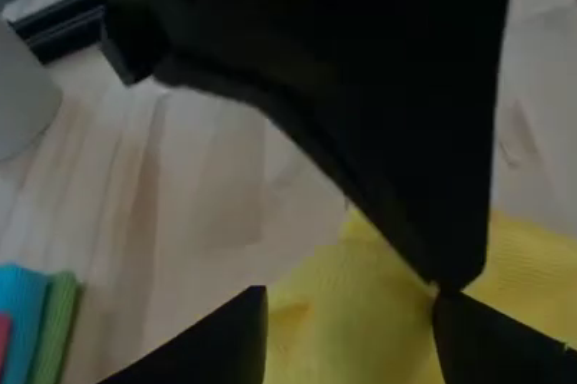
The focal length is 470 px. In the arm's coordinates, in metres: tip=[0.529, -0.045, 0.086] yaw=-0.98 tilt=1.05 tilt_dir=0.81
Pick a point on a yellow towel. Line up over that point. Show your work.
Yellow towel: at (360, 301)
Going straight down, the gripper lands at: (368, 323)
Offset right in the picture: about -0.001 m
Offset up in the picture: about 0.004 m
Picture right, in the arm's axes = (cos(yaw), sin(yaw)) = (cos(-0.98), sin(-0.98)) = (0.557, -0.830)
Picture up, in the arm's axes = (-sin(yaw), cos(yaw)) = (0.830, 0.557)
Move = offset right * picture right + offset up * picture up = -0.001 * (0.557, -0.830) + 0.004 * (0.830, 0.557) = (0.003, 0.003) m
New position = tip + move = (0.529, -0.045) + (0.003, 0.003) = (0.532, -0.042) m
Length of the move = sqrt(0.003^2 + 0.003^2) = 0.004 m
Lined up before the move (within 0.02 m)? 0.004 < 0.02, so yes
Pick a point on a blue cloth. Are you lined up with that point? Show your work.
Blue cloth: at (6, 290)
Going straight down, the gripper lands at: (368, 323)
Offset right in the picture: about -0.195 m
Offset up in the picture: about 0.067 m
Picture right, in the arm's axes = (cos(yaw), sin(yaw)) = (cos(-0.98), sin(-0.98)) = (0.557, -0.830)
Picture up, in the arm's axes = (-sin(yaw), cos(yaw)) = (0.830, 0.557)
Move = offset right * picture right + offset up * picture up = -0.195 * (0.557, -0.830) + 0.067 * (0.830, 0.557) = (-0.053, 0.199) m
New position = tip + move = (0.529, -0.045) + (-0.053, 0.199) = (0.476, 0.154) m
Length of the move = sqrt((-0.053)^2 + 0.199^2) = 0.206 m
Lined up (within 0.02 m)? 0.206 >= 0.02, so no
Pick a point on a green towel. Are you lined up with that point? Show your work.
Green towel: at (63, 285)
Going straight down, the gripper lands at: (368, 323)
Offset right in the picture: about -0.173 m
Offset up in the picture: about 0.073 m
Picture right, in the arm's axes = (cos(yaw), sin(yaw)) = (cos(-0.98), sin(-0.98)) = (0.557, -0.830)
Picture up, in the arm's axes = (-sin(yaw), cos(yaw)) = (0.830, 0.557)
Move = offset right * picture right + offset up * picture up = -0.173 * (0.557, -0.830) + 0.073 * (0.830, 0.557) = (-0.036, 0.184) m
New position = tip + move = (0.529, -0.045) + (-0.036, 0.184) = (0.493, 0.139) m
Length of the move = sqrt((-0.036)^2 + 0.184^2) = 0.187 m
Lined up (within 0.02 m)? 0.187 >= 0.02, so no
